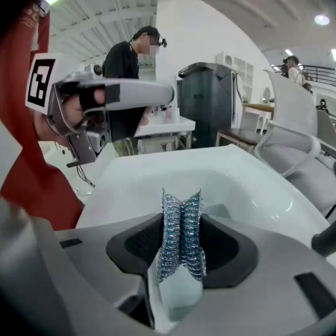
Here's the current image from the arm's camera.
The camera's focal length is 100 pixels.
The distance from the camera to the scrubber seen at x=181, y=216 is 8.9 centimetres.
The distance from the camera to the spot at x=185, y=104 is 101.6 centimetres.
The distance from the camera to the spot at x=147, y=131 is 60.4 centimetres.
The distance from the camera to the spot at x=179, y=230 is 8.1 centimetres.
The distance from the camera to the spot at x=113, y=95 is 7.2 centimetres.
